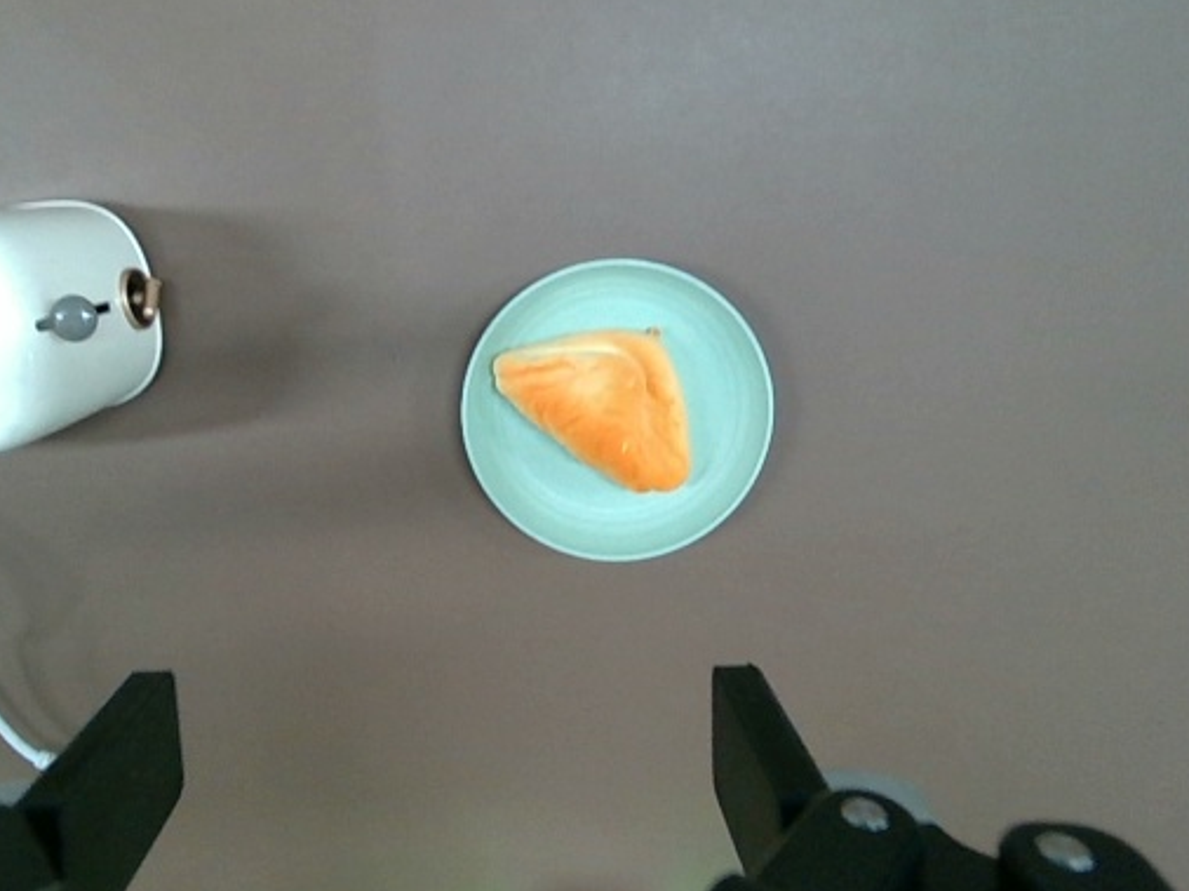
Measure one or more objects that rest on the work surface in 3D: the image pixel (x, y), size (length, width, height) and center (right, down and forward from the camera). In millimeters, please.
- light green plate: [539, 487], [197, 195, 17], [13, -22, 601] mm

